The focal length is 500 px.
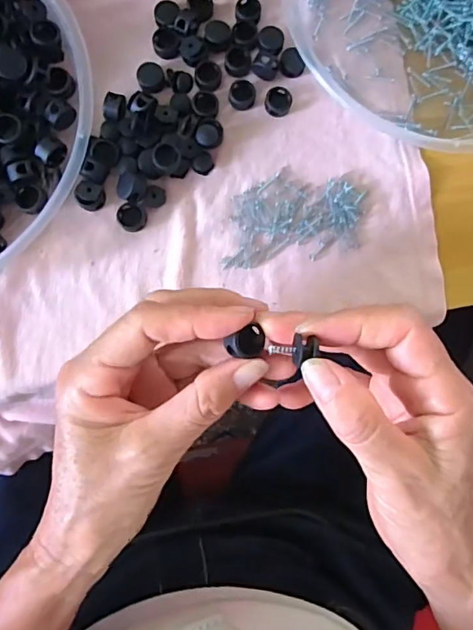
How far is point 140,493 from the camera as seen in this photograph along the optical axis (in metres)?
0.221

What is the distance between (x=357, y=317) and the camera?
0.677ft

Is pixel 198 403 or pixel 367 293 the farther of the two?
pixel 367 293

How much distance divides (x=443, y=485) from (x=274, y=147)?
0.708 feet

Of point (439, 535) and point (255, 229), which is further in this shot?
point (255, 229)

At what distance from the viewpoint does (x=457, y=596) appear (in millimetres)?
222

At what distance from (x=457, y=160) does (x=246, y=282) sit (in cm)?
16.3

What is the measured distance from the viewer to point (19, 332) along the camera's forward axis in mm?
301

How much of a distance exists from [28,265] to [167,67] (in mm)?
152

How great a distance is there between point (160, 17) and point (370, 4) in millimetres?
140

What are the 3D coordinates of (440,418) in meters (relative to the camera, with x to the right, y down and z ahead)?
(0.085, 0.042, 0.207)

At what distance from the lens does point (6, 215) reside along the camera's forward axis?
0.301m

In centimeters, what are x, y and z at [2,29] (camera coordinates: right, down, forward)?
(-13.6, -16.7, 28.0)

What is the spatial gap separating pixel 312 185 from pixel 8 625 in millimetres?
275

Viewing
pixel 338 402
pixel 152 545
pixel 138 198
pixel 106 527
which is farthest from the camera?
pixel 152 545

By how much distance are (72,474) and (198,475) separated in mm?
299

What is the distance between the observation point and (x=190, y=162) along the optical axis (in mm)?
303

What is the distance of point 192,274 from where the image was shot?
30.6 cm

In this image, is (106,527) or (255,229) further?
(255,229)

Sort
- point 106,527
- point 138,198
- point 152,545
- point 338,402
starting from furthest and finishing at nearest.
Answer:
point 152,545, point 138,198, point 106,527, point 338,402

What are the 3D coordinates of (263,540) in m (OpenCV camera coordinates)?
(0.021, 0.171, 0.398)

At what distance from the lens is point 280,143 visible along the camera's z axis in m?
0.311

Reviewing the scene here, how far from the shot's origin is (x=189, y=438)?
0.219m
